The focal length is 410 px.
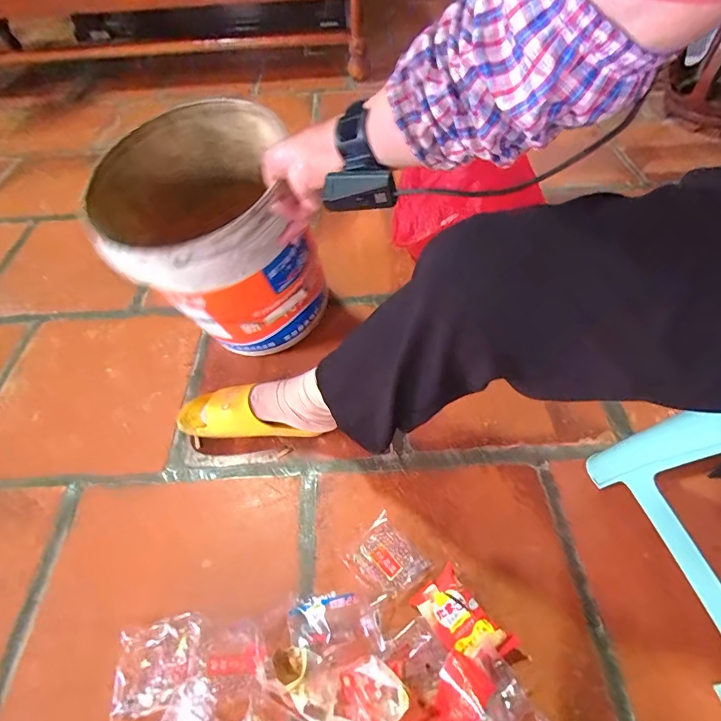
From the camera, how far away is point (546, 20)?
0.237 meters

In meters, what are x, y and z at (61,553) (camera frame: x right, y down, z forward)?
(-0.402, 0.260, 0.551)

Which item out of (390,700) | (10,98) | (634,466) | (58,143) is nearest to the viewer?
(390,700)

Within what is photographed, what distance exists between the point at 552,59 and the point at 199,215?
1.996ft

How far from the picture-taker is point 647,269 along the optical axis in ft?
1.047

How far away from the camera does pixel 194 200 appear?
2.254ft

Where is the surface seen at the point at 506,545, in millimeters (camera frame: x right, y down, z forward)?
(192, 244, 538)

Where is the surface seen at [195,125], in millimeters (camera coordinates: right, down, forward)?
(-245, -349, 606)

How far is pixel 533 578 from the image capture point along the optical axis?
0.514m

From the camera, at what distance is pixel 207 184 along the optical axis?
682 mm

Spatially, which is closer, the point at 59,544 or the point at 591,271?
the point at 591,271

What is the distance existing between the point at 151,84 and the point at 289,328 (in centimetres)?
127.4

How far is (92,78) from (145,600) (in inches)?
66.54

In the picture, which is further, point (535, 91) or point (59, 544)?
point (59, 544)

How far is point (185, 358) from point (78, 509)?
283mm

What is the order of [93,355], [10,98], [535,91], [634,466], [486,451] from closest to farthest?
1. [535,91]
2. [634,466]
3. [486,451]
4. [93,355]
5. [10,98]

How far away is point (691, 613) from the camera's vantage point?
1.598ft

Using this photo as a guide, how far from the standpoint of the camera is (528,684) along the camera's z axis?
1.491 ft

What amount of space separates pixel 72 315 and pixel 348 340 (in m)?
0.642

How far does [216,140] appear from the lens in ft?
2.085

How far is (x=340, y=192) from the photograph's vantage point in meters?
0.389

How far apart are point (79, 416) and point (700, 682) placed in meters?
0.916
